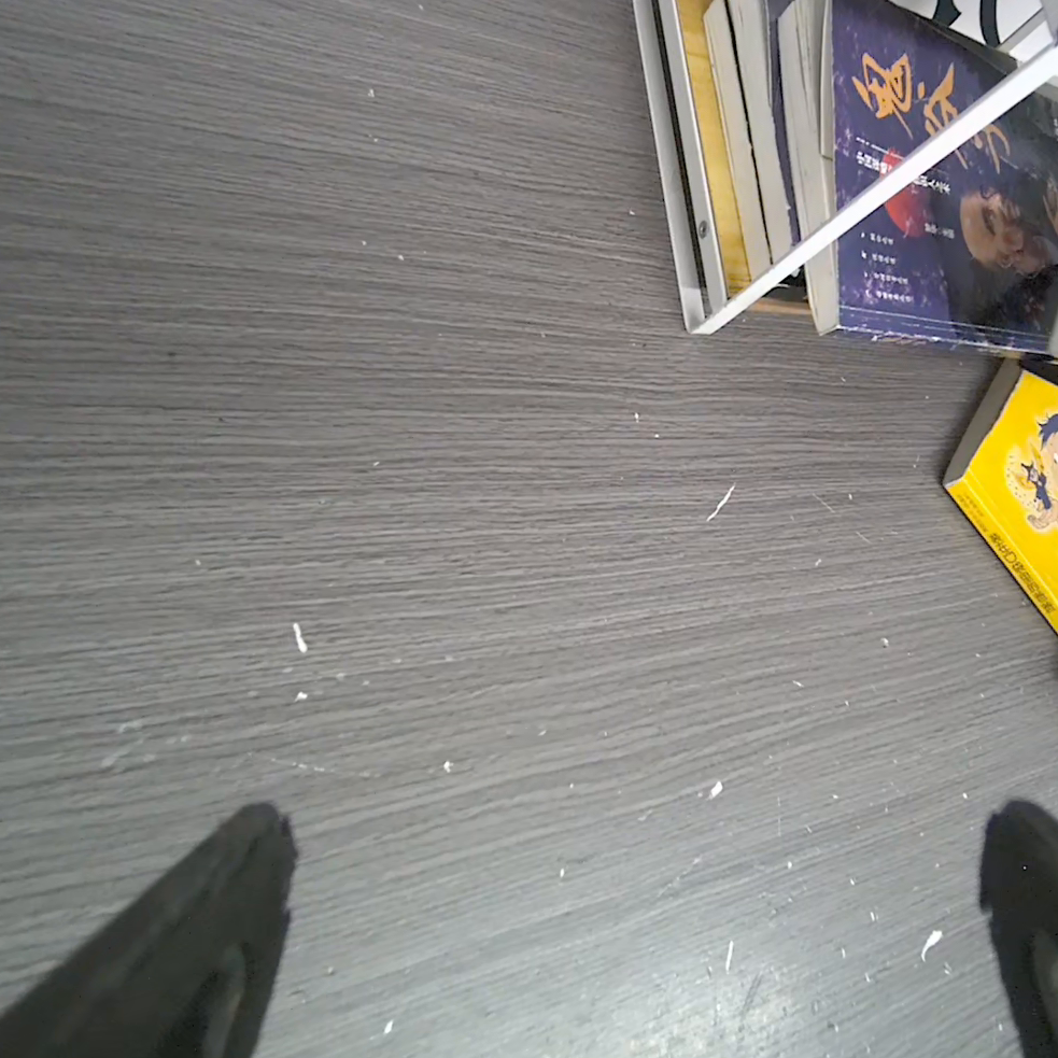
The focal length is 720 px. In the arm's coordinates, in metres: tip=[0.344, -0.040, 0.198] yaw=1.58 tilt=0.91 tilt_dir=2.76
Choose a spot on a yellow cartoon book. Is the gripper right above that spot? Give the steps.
Yellow cartoon book: at (1026, 480)
Going straight down, the gripper lands at: (390, 774)
Error right in the picture ≈ 0.350 m
Error up in the picture ≈ 0.140 m
Picture right, in the arm's axes = (cos(yaw), sin(yaw)) = (cos(1.58), sin(1.58)) = (-0.009, 1.000)
Picture up, in the arm's axes = (-sin(yaw), cos(yaw)) = (-1.000, -0.009)
Move = error right × picture right + error up × picture up = 0.350 × (-0.009, 1.000) + 0.140 × (-1.000, -0.009) = (-0.143, 0.349) m
New position = tip + move = (0.344, -0.040) + (-0.143, 0.349) = (0.201, 0.309) m
Length of the move = √((-0.143)² + 0.349²) = 0.377 m
Lined up (within 0.02 m)? 0.377 ≥ 0.02, so no
